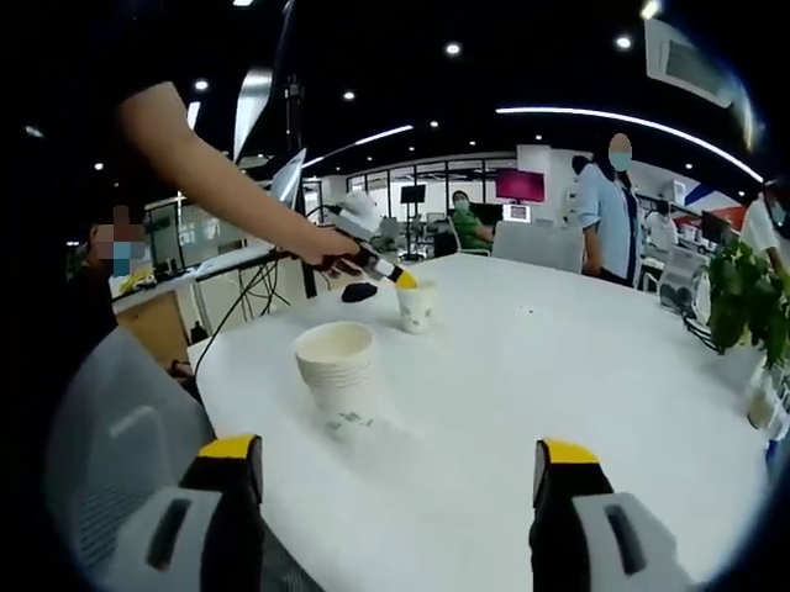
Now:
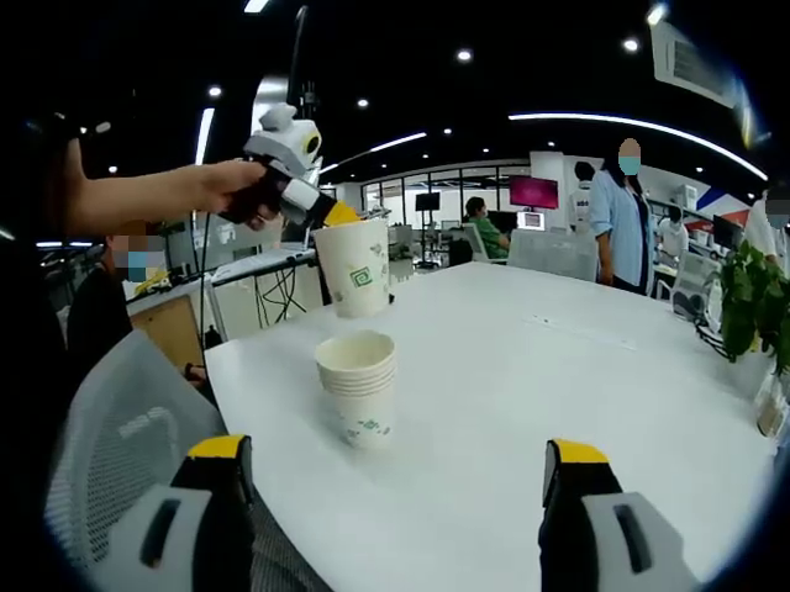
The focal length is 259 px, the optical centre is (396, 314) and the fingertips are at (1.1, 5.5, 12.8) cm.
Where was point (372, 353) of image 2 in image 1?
[351, 344]
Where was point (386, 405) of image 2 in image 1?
[369, 397]
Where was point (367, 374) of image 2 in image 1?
[345, 365]
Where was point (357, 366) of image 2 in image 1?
[335, 358]
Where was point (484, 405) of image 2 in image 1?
[469, 398]
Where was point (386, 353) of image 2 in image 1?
[366, 344]
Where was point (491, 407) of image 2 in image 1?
[476, 400]
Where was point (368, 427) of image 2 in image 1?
[349, 419]
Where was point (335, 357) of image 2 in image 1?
[313, 348]
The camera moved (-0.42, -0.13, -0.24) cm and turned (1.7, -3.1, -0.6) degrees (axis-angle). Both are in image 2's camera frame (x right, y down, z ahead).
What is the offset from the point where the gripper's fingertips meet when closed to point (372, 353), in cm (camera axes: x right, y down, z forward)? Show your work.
Match in image 1: (351, 344)
Lens distortion: small
Without the rotation = (351, 344) rotated by (-1.7, 3.1, 0.6) degrees = (365, 351)
Disparity in x = 365 − 372 = -7 px, too small to triangulate
Estimated depth ≈ 24.9 cm
Right of the camera = (x − centre x) × depth / focal length = (372 − 396) × 24.9 / 259 = -2.3 cm
Down from the camera = (y − centre y) × depth / focal length = (353 − 314) × 24.9 / 259 = 3.7 cm
From the fingertips = (right, down, depth) − fingertips = (-2.3, 3.7, 24.9) − (1.1, 5.5, 12.8) = (-3.4, -1.8, 12.1) cm
Between the fingers? no
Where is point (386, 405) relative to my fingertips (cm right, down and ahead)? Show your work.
Match in image 1: (369, 397)
Lens distortion: small
Without the rotation = (369, 397) rotated by (-1.7, 3.1, 0.6) degrees = (382, 405)
Disparity in x = 382 − 386 = -4 px, too small to triangulate
Estimated depth ≈ 22.7 cm
Right of the camera ≈ -0.9 cm
Down from the camera ≈ 8.3 cm
From the fingertips = (right, down, depth) − fingertips = (-0.9, 8.3, 22.7) − (1.1, 5.5, 12.8) = (-2.0, 2.8, 9.9) cm
Between the fingers? no
